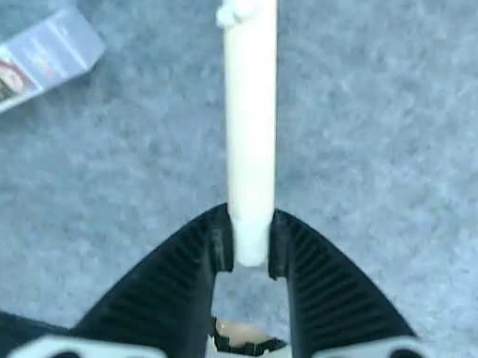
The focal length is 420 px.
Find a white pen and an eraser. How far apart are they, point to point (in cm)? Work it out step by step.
White pen: pixel (249, 94), depth ≈ 10.5 cm
Eraser: pixel (22, 70), depth ≈ 11.8 cm
Gap in the image plane ≈ 6.5 cm
Depth gap = 11.8 - 10.5 = 1.3 cm
Total distance = √(gap in the image plane² + depth gap²) = √(6.5² + 1.3²) = 6.6 cm
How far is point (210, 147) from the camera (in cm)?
14.9
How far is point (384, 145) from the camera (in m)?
0.145
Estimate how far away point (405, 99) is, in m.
0.134
